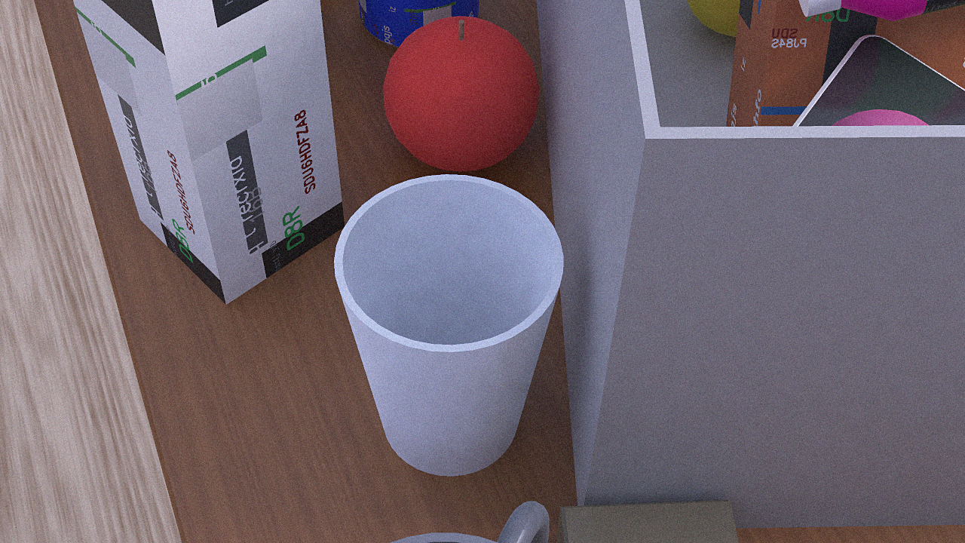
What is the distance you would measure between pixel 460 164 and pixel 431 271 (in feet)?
0.332

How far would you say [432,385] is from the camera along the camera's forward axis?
17.09 inches

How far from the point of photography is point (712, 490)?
46.6 centimetres

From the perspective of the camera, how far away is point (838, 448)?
17.45 inches

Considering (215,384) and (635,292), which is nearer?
(635,292)

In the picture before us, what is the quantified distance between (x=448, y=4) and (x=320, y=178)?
14.6 cm

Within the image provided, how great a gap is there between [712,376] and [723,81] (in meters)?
0.285

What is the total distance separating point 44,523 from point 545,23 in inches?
41.51

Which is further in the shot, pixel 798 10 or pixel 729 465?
pixel 798 10

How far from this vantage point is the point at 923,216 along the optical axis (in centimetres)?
34.4

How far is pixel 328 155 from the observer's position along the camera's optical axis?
21.39 inches

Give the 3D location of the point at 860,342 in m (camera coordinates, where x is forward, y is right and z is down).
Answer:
(0.391, 0.121, 0.023)

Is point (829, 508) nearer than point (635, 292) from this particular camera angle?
No

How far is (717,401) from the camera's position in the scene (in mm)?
417

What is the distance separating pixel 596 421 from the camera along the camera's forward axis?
1.406 feet

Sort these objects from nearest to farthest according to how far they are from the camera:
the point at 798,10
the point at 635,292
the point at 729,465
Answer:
the point at 635,292
the point at 729,465
the point at 798,10

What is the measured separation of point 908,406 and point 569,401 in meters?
0.150

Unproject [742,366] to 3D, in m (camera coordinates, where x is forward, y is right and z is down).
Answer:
(0.400, 0.085, 0.031)

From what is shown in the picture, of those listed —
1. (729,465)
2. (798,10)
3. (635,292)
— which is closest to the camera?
(635,292)

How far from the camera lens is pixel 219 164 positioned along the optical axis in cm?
49.5

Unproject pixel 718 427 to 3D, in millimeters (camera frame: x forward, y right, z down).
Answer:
(430, 83, 55)

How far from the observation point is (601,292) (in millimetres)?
410

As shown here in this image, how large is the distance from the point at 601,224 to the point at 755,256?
6.9 centimetres
